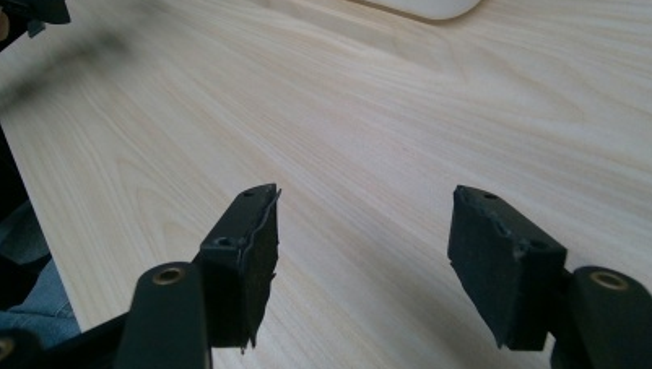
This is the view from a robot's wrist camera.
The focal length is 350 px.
### Using depth, how far is the point at column 522, row 99 from the point at column 334, row 296?
12.8 cm

### What is the depth value of the point at column 117, row 85?
31.2 cm

### What is the depth value of the point at column 477, row 143?
16.5 cm

### Camera distance of the point at column 262, row 343?
15.5 cm

